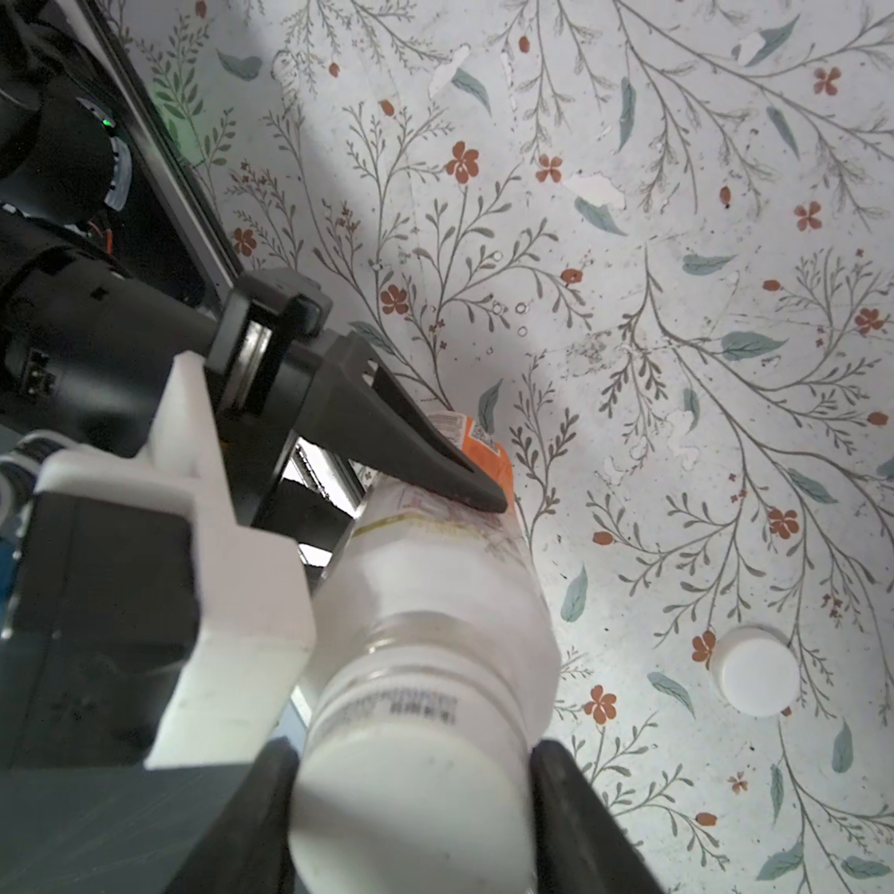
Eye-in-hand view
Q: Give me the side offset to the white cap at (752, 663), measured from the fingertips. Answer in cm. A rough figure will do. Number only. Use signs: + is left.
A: -17
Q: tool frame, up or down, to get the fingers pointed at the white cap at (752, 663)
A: down
